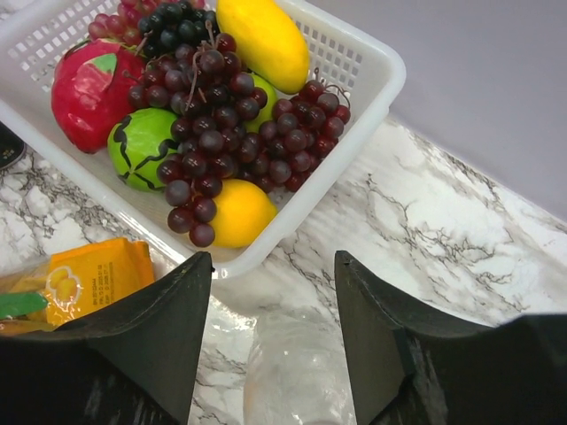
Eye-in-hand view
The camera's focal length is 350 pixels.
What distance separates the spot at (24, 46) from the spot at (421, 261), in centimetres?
Looks like 45.0 cm.

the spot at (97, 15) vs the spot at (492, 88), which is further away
The spot at (97, 15) is the more distant one.

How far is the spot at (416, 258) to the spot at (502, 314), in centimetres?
That's roughly 9.2 cm.

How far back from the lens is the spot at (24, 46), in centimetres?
Approximately 34.4 cm.

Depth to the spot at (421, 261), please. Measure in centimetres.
34.4 cm or so.

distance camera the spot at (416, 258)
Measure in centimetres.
Looks like 34.6 cm.

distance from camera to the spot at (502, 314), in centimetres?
Depth: 32.3 cm.

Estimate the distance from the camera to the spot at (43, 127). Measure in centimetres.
Estimated at 33.0 cm.

